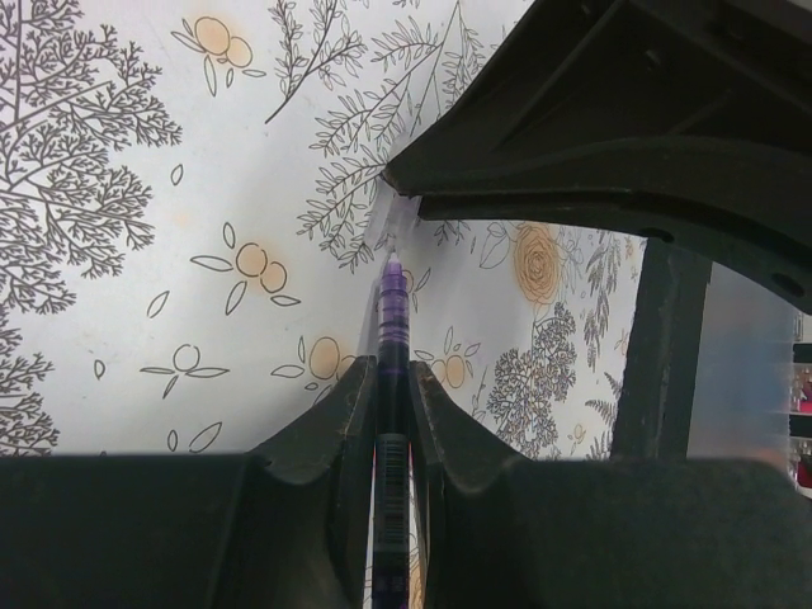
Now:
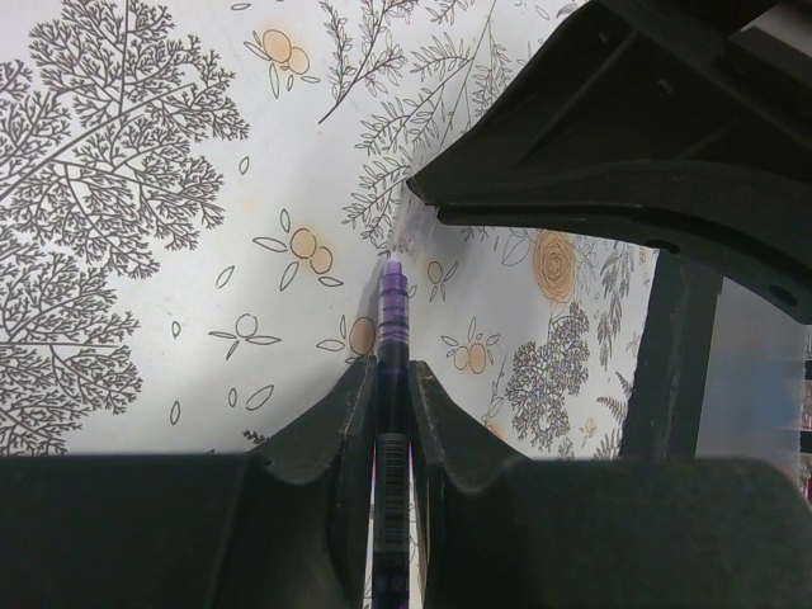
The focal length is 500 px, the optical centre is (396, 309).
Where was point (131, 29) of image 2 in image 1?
[26, 19]
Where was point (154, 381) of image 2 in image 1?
[73, 430]
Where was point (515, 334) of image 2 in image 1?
[497, 342]
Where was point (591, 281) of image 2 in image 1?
[577, 278]
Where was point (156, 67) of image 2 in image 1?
[61, 64]
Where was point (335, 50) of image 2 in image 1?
[282, 38]
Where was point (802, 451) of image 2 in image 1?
[791, 434]
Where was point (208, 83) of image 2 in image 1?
[129, 80]
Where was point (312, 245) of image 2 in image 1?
[262, 261]
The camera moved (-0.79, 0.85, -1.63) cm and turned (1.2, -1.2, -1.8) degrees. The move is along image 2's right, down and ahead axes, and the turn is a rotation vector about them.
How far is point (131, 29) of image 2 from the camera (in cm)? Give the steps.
Same point in image 1: (26, 19)
Lens distortion: small
Corrected for the turn = (26, 19) rotated by (-1.2, 1.2, 1.8) degrees = (55, 26)
Parallax in x = 55 - 131 = -76 px
Pixels from centre = 55 - 396 = -341 px
Depth = (focal length × move right - pixels from centre × move ahead) / parallax = (500 × (-0.79) - (-341) × (-1.63)) / (-76) = (-395 - 555.83) / (-76) = -950.83 / (-76) = 12.5 cm
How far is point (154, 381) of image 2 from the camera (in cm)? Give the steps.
Same point in image 1: (73, 430)
Lens distortion: small
Corrected for the turn = (73, 430) rotated by (-1.2, 1.2, 1.8) degrees = (82, 429)
Parallax in x = 82 - 154 = -72 px
Pixels from centre = 82 - 396 = -314 px
Depth = (focal length × move right - pixels from centre × move ahead) / parallax = (500 × (-0.79) - (-314) × (-1.63)) / (-72) = (-395 - 511.82) / (-72) = -906.82 / (-72) = 12.6 cm
